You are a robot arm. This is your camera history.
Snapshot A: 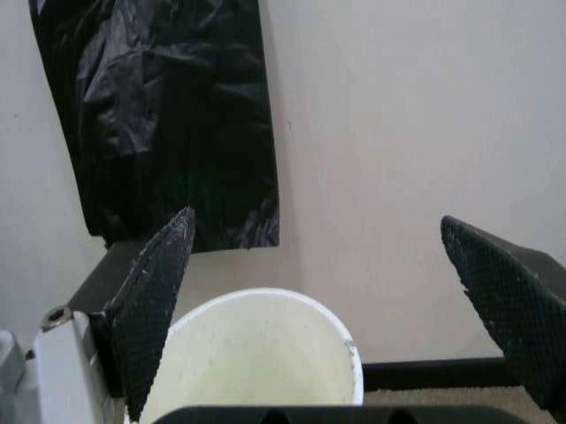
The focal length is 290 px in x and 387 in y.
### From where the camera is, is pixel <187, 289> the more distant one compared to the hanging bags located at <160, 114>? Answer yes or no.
Yes

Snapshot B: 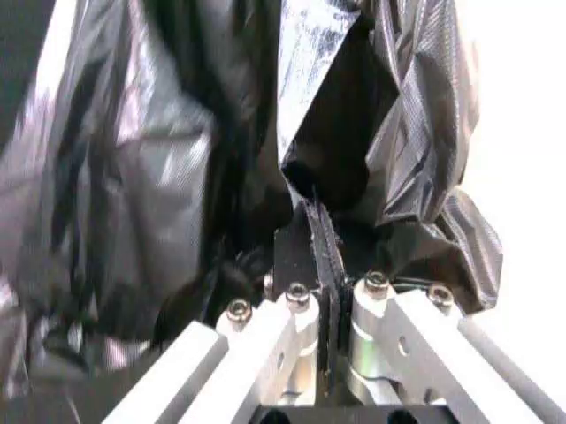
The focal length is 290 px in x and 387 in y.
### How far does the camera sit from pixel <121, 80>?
14.4 centimetres from the camera.

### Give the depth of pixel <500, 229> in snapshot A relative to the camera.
Pixel <500, 229> in snapshot A sits about 50.9 centimetres away.

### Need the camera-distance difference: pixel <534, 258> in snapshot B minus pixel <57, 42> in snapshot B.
My estimate is 4.3 centimetres.

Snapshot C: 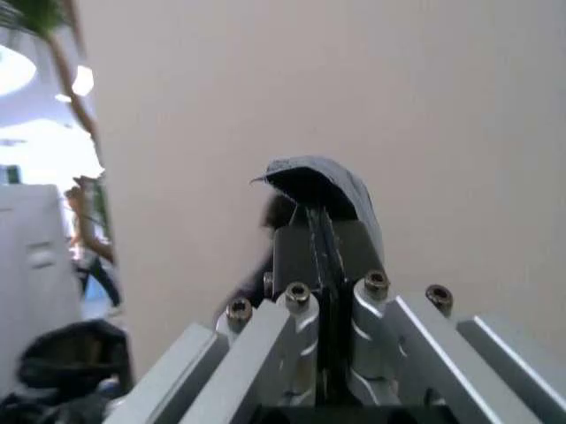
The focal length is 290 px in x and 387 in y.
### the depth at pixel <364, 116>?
Roughly 41.9 centimetres.

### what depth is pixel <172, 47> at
61.3 centimetres from the camera.

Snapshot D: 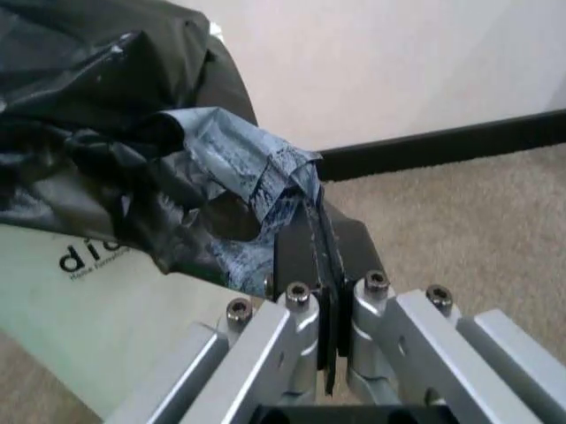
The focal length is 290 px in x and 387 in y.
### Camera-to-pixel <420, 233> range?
Roughly 43.9 centimetres from the viewpoint.

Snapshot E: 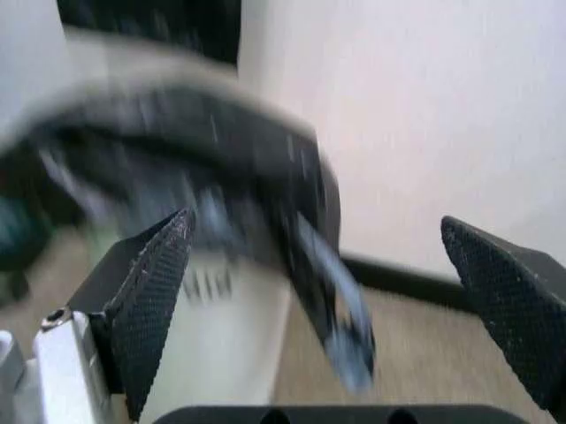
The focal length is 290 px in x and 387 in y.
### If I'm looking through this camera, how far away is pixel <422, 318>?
56.0 centimetres or so.

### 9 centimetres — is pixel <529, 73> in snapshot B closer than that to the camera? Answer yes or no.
No

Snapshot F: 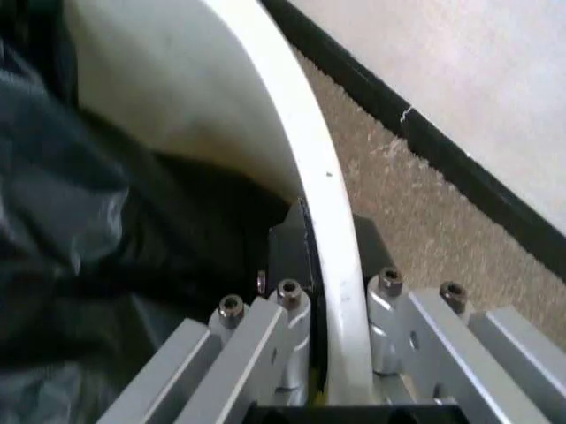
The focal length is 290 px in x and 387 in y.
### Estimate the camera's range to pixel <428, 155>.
34.0 centimetres from the camera.

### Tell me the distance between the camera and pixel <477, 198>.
Roughly 33.5 centimetres.

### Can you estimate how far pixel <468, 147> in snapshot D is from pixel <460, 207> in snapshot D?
approx 11.3 centimetres

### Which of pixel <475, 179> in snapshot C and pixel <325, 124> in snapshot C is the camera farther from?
Looks like pixel <325, 124> in snapshot C.

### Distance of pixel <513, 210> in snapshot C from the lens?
It's about 33.8 centimetres away.

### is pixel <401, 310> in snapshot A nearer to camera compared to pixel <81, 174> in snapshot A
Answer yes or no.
No

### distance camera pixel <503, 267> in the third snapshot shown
I'd estimate 34.8 centimetres.

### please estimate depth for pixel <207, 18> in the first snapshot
Maybe 38.0 centimetres.

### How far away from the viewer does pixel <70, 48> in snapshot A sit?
It's roughly 40.9 centimetres from the lens.

